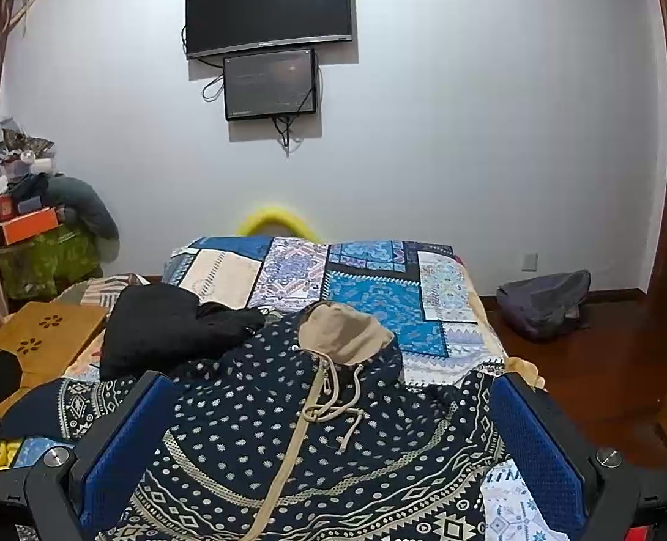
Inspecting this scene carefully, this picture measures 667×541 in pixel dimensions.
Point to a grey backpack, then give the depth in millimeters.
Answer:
(546,305), 1472 millimeters

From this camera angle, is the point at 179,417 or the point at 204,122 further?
the point at 204,122

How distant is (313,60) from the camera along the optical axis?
1.377 meters

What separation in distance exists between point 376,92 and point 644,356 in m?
1.761

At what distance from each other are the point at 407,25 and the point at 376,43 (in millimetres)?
161

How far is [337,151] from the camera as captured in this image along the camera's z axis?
1.594 m

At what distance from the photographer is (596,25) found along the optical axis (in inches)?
48.79

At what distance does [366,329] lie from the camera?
2.152 ft

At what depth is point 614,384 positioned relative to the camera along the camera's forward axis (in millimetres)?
1197

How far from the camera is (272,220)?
1711 millimetres

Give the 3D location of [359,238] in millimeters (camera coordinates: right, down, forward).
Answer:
(120, -147, 1748)

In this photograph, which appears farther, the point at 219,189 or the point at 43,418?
the point at 219,189

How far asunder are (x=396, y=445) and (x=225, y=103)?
149.2cm

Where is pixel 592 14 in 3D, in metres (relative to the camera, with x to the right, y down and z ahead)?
(1.298, -1.277, 1.219)

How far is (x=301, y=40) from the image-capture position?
4.421 ft

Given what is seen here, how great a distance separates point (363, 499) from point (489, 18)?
1.805 m

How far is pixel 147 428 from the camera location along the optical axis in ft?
0.286

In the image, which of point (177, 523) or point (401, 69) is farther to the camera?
point (401, 69)
